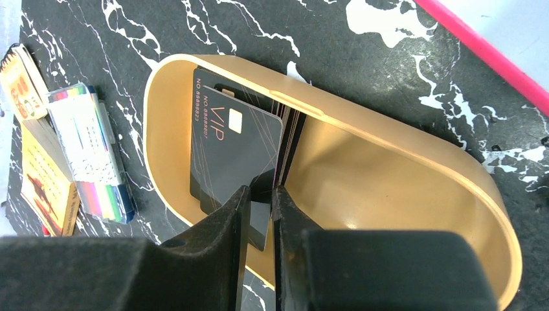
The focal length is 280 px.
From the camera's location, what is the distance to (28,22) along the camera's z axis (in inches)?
12.18

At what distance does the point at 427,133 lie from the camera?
11.9 cm

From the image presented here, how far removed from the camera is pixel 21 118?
38.9cm

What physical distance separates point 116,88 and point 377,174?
0.238m

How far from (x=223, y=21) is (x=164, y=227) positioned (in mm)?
206

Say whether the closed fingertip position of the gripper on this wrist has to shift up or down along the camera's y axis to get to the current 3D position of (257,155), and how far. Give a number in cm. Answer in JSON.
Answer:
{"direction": "up", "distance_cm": 1.9}

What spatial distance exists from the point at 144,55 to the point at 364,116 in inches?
7.32

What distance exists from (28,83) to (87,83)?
0.119 metres

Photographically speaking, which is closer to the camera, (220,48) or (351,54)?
(351,54)

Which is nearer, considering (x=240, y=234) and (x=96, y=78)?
(x=240, y=234)

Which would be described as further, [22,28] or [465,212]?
[22,28]

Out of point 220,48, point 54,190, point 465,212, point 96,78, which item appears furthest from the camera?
point 54,190

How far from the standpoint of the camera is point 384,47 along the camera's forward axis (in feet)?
0.417

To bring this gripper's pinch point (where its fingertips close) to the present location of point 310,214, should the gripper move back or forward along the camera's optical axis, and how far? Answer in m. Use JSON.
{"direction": "forward", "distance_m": 0.022}

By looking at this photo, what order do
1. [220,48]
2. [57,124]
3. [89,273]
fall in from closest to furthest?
[89,273], [220,48], [57,124]

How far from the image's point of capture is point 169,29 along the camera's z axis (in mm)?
197

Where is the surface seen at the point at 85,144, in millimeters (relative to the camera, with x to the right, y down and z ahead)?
(-200, -15, 294)

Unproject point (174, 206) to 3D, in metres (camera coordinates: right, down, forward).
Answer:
(-0.066, 0.031, 0.183)

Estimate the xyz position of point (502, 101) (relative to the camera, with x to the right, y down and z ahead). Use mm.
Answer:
(90, -23, 110)

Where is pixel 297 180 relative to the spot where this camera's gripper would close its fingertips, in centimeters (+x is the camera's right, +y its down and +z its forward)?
(2.1, -0.4, 2.1)

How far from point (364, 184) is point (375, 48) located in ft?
0.222

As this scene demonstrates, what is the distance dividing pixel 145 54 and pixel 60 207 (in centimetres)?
29.2

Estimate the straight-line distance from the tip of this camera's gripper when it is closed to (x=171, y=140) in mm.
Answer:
76

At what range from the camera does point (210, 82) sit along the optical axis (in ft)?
0.475

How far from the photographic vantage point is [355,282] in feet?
0.099

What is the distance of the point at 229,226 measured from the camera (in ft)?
0.288

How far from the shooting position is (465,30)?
0.088 metres
